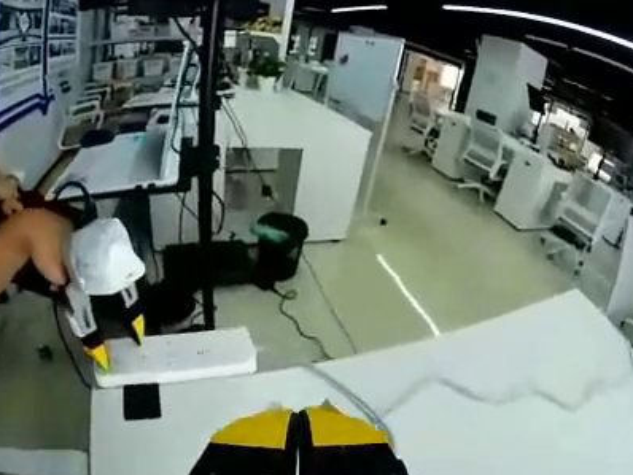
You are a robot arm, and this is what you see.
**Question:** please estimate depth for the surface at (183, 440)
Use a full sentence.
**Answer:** Seen from the camera, the surface at (183, 440) lies at a depth of 31.0cm.

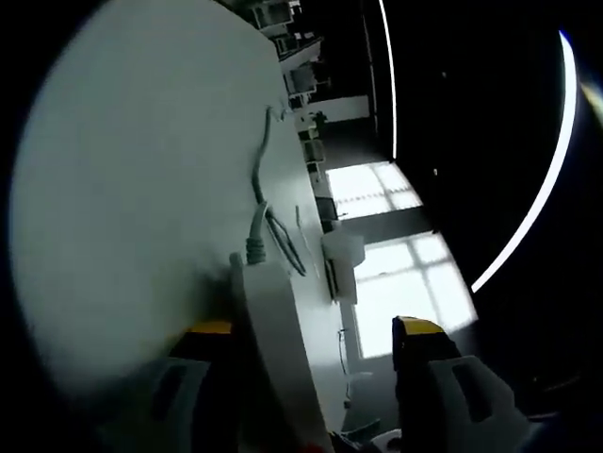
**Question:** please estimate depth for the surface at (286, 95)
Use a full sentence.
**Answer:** Seen from the camera, the surface at (286, 95) lies at a depth of 72.9cm.

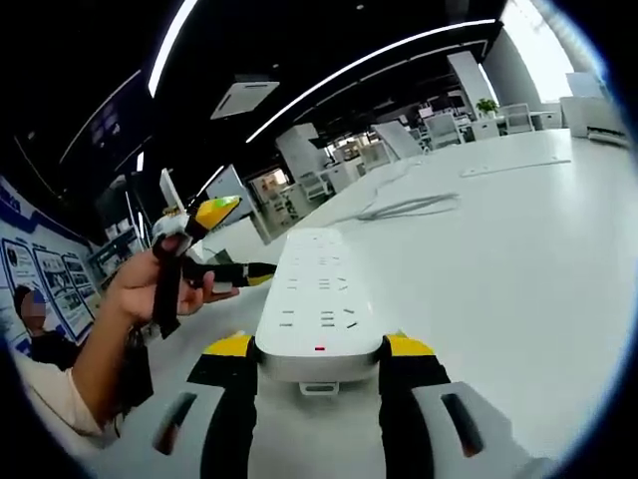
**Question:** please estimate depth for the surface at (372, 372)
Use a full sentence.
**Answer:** Seen from the camera, the surface at (372, 372) lies at a depth of 9.6cm.

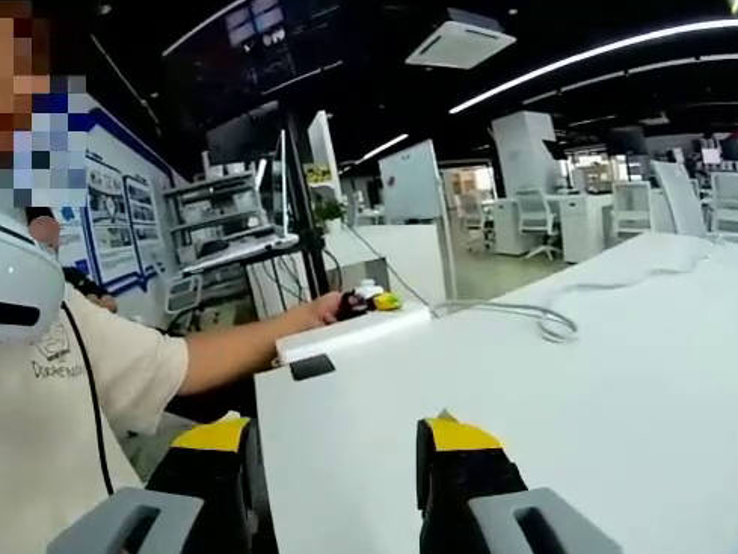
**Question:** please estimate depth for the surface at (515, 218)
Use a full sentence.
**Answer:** Seen from the camera, the surface at (515, 218) lies at a depth of 381.7cm.

